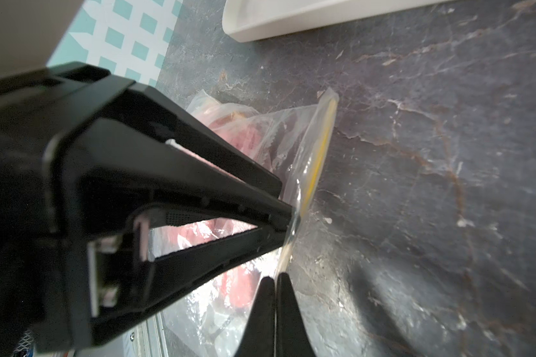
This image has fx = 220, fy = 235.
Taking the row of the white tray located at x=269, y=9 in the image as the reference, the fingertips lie below it.
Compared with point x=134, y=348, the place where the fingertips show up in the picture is higher.
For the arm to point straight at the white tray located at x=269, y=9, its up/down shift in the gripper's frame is 12 centimetres up.
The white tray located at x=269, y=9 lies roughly 22 centimetres from the fingertips.
